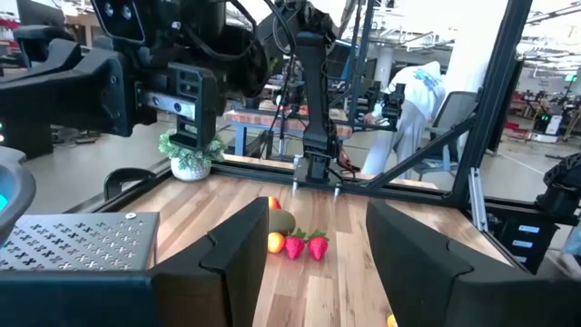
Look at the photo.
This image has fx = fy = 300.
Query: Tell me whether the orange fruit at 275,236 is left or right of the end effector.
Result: left
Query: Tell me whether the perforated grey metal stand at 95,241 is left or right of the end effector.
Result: left
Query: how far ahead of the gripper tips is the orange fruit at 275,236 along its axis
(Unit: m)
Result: 0.318 m
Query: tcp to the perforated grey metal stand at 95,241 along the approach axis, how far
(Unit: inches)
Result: 4.2 in
